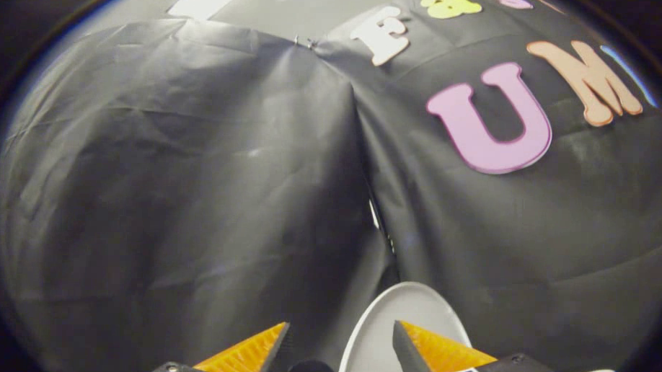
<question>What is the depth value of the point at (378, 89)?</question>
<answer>757 mm</answer>
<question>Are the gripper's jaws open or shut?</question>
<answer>Open, spread apart</answer>
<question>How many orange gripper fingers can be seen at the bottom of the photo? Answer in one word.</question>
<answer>Two</answer>
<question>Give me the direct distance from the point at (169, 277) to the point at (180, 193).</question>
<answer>172 mm</answer>
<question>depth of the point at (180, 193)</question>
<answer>360 mm</answer>
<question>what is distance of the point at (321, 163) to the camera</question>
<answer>557 mm</answer>
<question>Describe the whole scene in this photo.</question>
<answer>Creased black sheeting fills most of the view, with colourful cut-out letters stuck on it toward the upper right. A pale round dish and parts of an orange gripper can be seen at the bottom edge.</answer>
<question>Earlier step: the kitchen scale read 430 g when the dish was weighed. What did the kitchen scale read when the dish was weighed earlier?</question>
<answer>430 g</answer>
